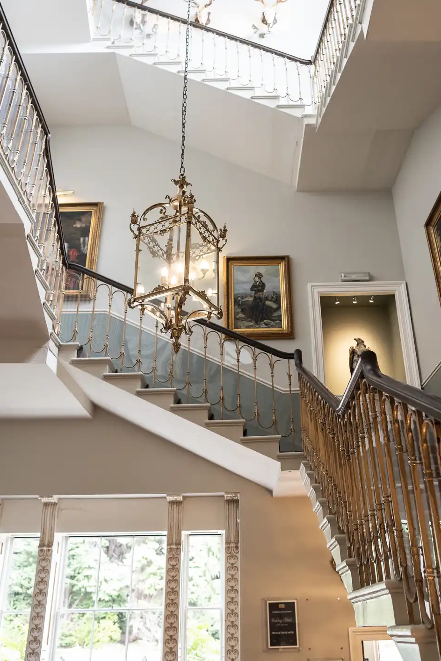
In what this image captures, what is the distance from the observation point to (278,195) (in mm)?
8028

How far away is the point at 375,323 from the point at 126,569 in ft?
14.1

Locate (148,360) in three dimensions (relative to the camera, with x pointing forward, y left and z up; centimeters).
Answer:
(721, 82, -33)

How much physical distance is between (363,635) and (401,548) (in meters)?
4.05

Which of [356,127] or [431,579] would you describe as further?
[356,127]

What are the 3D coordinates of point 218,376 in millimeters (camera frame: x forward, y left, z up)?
(6998, 16, -509)

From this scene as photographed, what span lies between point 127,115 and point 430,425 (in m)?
7.45

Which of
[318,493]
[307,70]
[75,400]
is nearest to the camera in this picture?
[318,493]

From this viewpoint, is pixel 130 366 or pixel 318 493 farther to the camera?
pixel 130 366

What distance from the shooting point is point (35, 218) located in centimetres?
493

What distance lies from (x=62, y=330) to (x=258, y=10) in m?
5.51

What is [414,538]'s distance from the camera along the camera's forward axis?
7.99ft

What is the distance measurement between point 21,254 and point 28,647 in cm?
402

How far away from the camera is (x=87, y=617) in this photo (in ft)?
21.8

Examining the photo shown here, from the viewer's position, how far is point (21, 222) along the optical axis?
4.53 metres

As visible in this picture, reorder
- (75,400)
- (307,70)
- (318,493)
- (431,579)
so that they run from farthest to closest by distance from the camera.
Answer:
(307,70) > (75,400) > (318,493) > (431,579)

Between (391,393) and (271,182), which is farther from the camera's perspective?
(271,182)

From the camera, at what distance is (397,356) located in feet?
26.0

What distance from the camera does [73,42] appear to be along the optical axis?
7.73 m

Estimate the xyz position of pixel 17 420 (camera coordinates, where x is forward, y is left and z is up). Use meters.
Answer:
(7.10, 2.25, -0.98)

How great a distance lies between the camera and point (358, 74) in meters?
5.65

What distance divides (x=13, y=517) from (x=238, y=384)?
2911 mm

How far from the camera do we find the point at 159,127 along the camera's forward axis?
8421 millimetres
